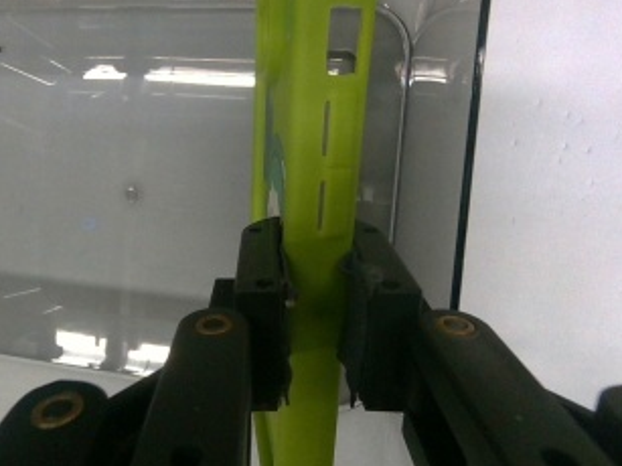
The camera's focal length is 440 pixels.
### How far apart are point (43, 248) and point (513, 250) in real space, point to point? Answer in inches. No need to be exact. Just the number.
8

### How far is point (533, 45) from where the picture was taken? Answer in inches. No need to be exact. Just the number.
7

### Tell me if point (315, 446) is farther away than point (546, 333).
no

